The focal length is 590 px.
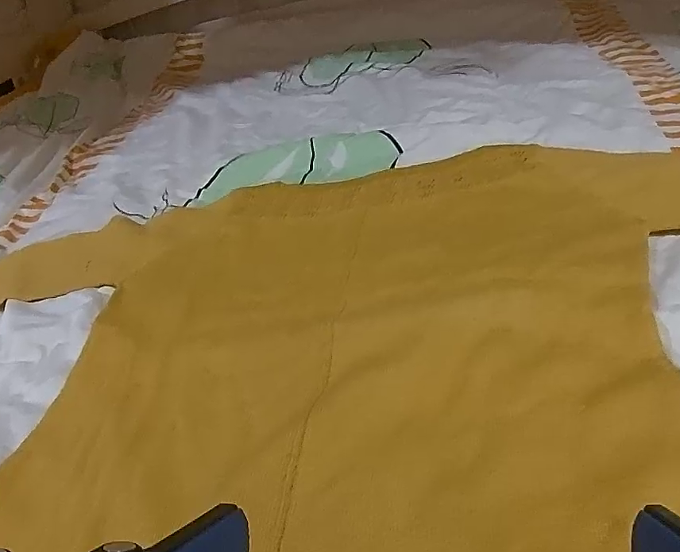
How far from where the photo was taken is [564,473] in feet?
0.66

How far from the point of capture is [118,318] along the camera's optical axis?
401 mm

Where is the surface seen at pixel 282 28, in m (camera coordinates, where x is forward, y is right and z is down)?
(1.127, -0.131, -0.501)

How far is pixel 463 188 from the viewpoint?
1.453 feet

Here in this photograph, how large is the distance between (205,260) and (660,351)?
32.7 centimetres

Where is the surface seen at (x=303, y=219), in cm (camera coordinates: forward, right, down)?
(46.5, -2.9, -4.4)

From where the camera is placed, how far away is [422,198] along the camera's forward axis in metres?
0.44

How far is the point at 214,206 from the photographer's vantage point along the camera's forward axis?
1.799ft

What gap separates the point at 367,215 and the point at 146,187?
328 mm

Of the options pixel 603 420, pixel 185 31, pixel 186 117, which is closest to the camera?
pixel 603 420

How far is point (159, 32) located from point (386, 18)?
0.58 meters

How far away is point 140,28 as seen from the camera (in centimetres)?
130.7

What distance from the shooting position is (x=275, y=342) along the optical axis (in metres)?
0.33

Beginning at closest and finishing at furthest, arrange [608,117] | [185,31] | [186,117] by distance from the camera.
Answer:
[608,117]
[186,117]
[185,31]

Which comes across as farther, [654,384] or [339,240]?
[339,240]

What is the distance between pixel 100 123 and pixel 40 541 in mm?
848

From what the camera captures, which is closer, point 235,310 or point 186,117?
point 235,310

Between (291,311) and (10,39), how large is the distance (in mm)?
1251

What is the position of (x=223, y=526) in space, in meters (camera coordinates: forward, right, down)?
(0.112, -0.025, 0.050)

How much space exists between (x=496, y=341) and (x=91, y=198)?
551 millimetres

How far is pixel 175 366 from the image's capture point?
333mm

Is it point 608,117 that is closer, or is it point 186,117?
point 608,117

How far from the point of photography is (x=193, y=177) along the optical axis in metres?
0.64
